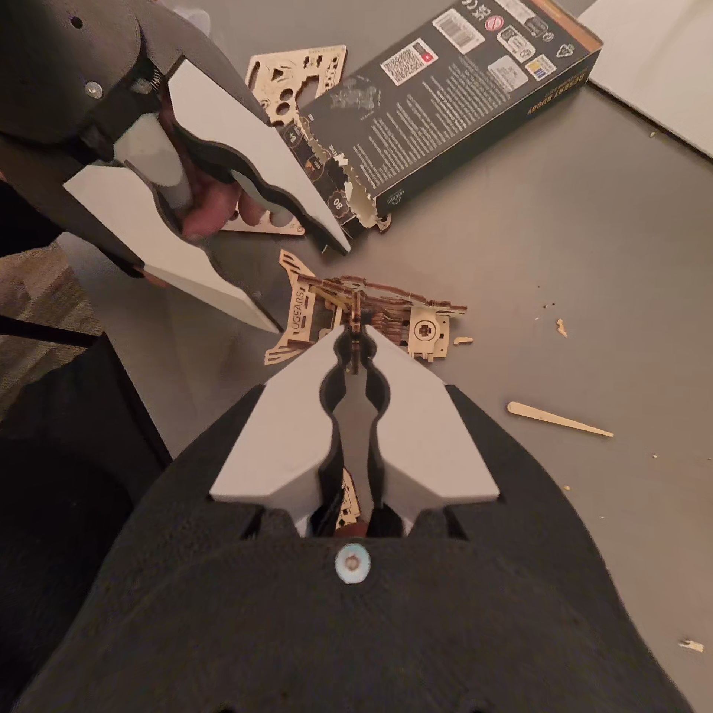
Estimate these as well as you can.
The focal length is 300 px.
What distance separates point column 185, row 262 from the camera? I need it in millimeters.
~133 mm.

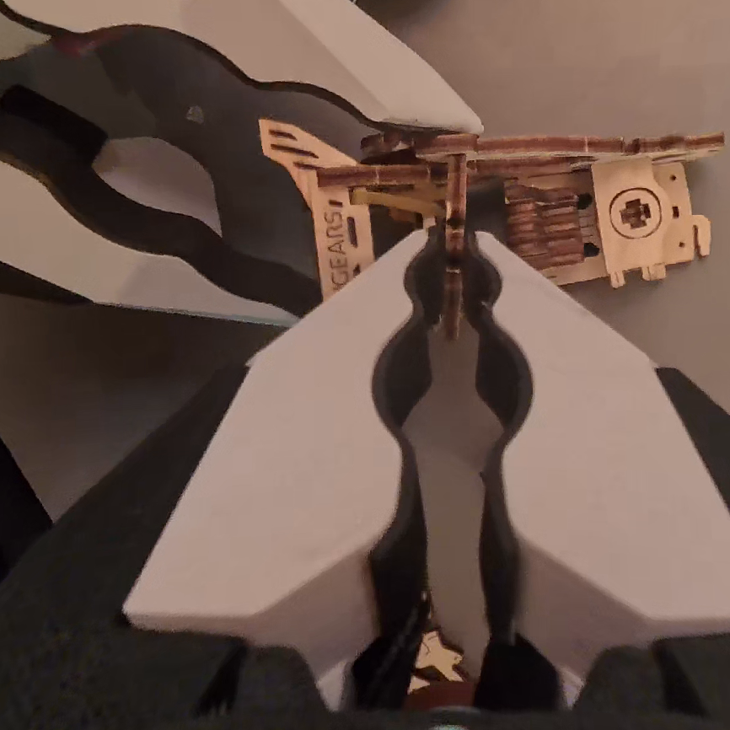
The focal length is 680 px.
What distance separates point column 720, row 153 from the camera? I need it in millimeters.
~166 mm.

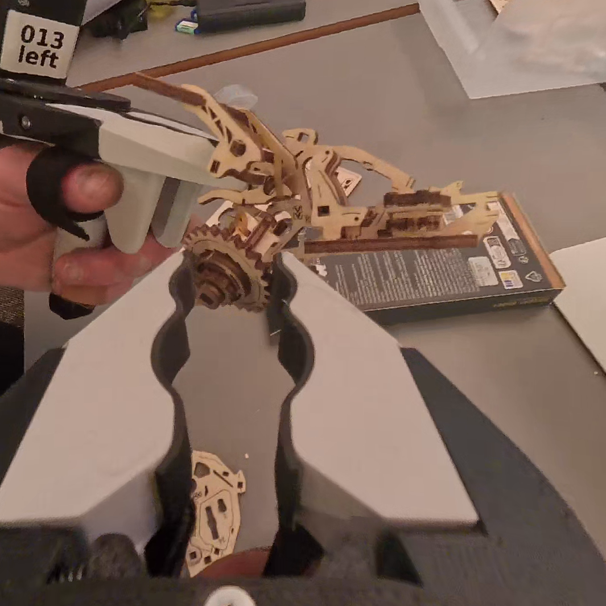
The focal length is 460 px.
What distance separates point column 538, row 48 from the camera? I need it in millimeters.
~443 mm.

